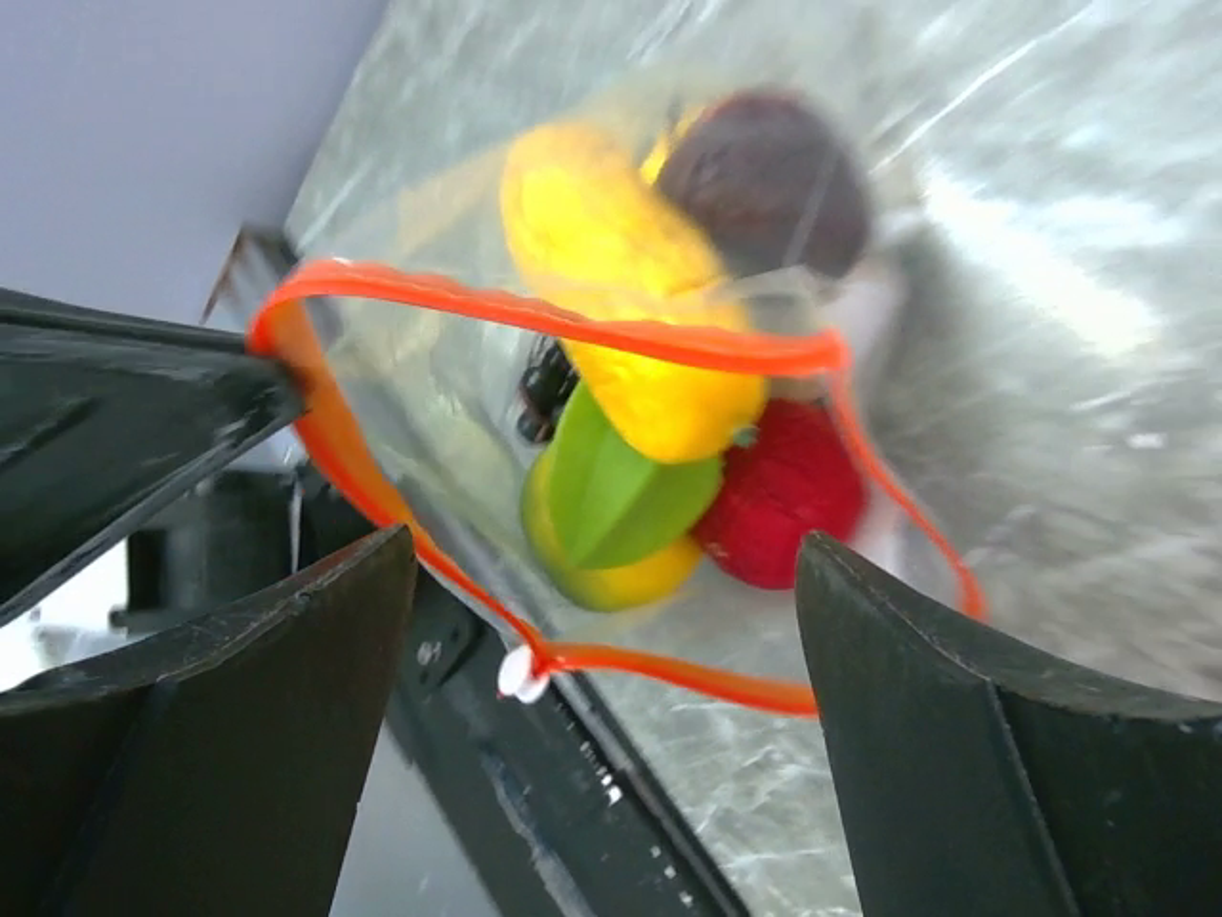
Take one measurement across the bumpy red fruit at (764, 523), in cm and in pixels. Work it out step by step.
Physical size ≈ 5.9 cm
Opposite edges: (725, 570), (838, 437)
Apparent size = √((838 - 725)² + (570 - 437)²) = 175 px
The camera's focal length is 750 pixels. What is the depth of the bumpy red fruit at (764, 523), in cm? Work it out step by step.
Distance from the camera = focal length × physical size / apparent size = 750 × 5.9 / 175 = 25.3 cm
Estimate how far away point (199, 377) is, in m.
0.14
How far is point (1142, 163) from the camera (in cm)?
25.8
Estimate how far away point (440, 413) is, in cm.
46.2
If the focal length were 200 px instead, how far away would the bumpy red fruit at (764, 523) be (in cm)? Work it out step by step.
Distance from the camera = focal length × physical size / apparent size = 200 × 5.9 / 175 = 6.7 cm
